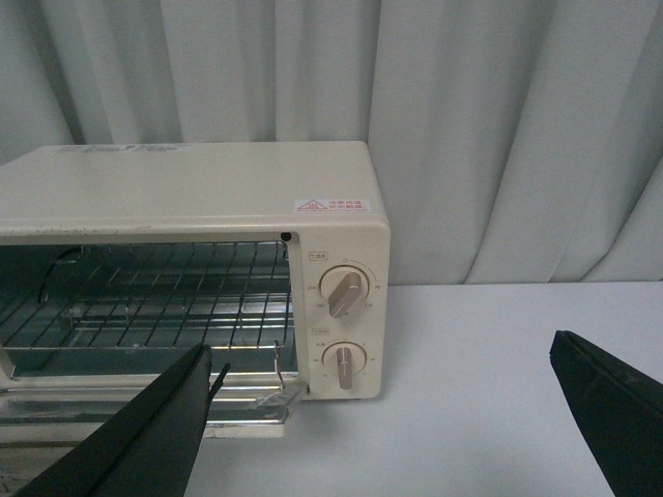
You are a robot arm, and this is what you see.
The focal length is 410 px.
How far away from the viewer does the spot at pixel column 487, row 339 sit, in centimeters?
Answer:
The depth is 47.7 centimeters.
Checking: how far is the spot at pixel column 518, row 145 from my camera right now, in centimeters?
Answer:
Looks like 42.8 centimeters.
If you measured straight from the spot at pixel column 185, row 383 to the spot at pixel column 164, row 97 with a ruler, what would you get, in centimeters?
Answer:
Around 43.0 centimeters, point to point.
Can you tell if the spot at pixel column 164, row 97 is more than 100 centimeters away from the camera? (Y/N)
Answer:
N
